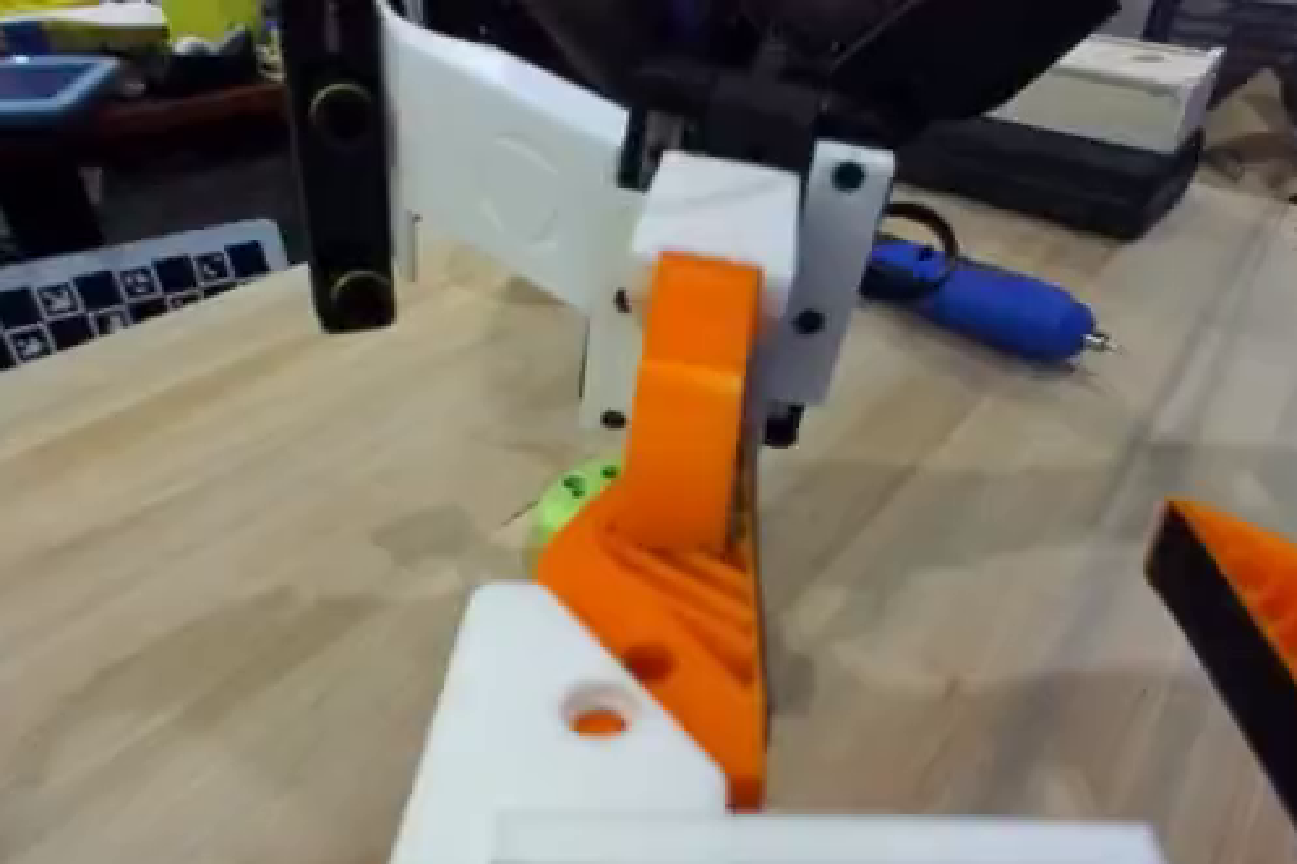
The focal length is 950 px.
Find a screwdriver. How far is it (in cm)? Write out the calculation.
Position in the image: (1000, 309)
Opposite edges: (981, 340), (1002, 270)
Apparent span = sqrt((1002 - 981)^2 + (340 - 270)^2) = 73 px
Real span ≈ 4.4 cm
Distance = focal length * real span / apparent span = 950 * 4.4 / 73 = 57.3 cm
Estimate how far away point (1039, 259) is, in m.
0.727
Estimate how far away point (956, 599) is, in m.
0.419
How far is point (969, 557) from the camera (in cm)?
44.2
